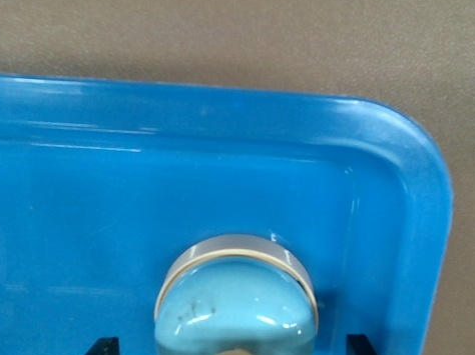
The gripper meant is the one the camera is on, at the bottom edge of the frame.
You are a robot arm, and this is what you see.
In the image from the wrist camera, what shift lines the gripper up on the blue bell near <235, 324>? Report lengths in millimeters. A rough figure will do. 3 mm right; 25 mm up.
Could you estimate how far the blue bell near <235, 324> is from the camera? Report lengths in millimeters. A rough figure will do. About 125 mm.
